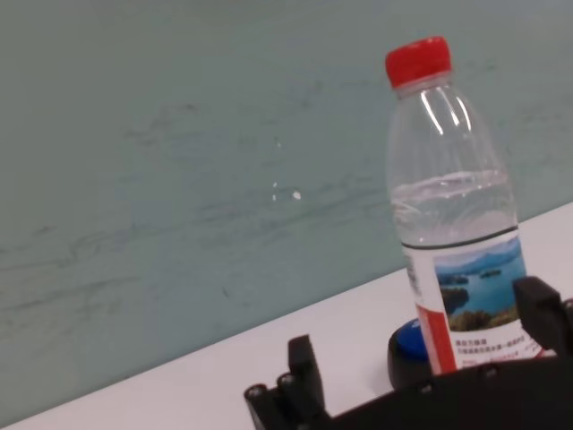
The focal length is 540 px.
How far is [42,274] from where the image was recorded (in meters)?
0.499

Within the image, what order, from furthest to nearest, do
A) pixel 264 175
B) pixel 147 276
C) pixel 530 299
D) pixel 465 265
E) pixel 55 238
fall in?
pixel 264 175 → pixel 147 276 → pixel 55 238 → pixel 465 265 → pixel 530 299

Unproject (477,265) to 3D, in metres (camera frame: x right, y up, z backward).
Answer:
(0.090, -0.020, -0.265)

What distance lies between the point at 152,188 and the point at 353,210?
22.7cm

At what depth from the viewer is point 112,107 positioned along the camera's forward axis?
507 mm

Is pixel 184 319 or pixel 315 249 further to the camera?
pixel 315 249

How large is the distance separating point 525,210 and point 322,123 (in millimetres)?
315

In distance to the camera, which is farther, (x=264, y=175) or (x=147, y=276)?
(x=264, y=175)

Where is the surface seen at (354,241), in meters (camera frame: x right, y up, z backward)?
(0.072, -0.019, -0.624)

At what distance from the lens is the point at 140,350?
0.540m

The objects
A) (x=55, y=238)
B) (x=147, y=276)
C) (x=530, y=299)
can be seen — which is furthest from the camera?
(x=147, y=276)

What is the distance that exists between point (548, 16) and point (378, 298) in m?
0.438

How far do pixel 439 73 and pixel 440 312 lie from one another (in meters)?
0.120

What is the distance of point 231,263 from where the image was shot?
0.569 meters

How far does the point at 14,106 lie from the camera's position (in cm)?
47.5

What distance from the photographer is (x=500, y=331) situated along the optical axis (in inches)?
10.65

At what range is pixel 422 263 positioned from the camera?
0.913ft

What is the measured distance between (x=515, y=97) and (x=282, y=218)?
0.349 meters

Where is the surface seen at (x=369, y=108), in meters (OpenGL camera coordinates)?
(0.087, 0.132, -0.613)

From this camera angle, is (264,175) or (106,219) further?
(264,175)

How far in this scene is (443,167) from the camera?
268 millimetres

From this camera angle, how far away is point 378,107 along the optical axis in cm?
61.8

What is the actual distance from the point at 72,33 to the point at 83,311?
255 mm
